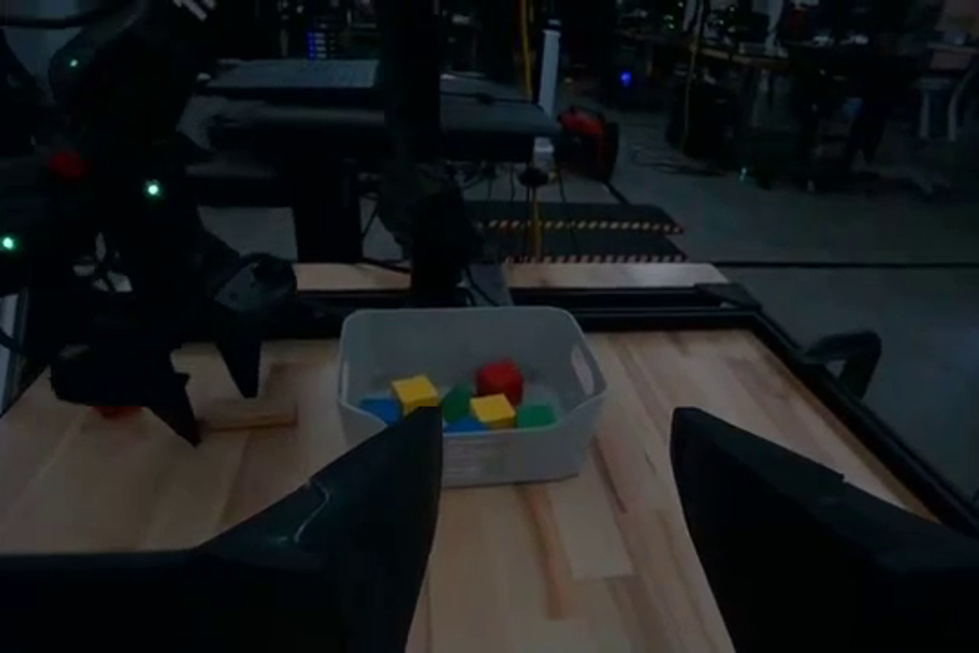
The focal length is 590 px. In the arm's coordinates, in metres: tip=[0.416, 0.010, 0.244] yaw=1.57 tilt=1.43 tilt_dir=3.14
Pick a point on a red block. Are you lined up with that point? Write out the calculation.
Red block: pixel (497, 378)
Where the gripper would land if lowered straight down: below the picture
Error right in the picture ≈ -0.010 m
Error up in the picture ≈ 0.336 m
Picture right, in the arm's axes = (cos(yaw), sin(yaw)) = (cos(1.57), sin(1.57)) = (0.001, 1.000)
Picture up, in the arm's axes = (-sin(yaw), cos(yaw)) = (-1.000, 0.001)
Move = error right · picture right + error up · picture up = -0.010 · (0.001, 1.000) + 0.336 · (-1.000, 0.001) = (-0.336, -0.010) m
Target = tip + move = (0.416, 0.010) + (-0.336, -0.010) = (0.080, 0.000) m
Distance to move = √((-0.336)² + (-0.010)²) = 0.336 m
Lined up (within 0.02 m)? 0.336 ≥ 0.02, so no
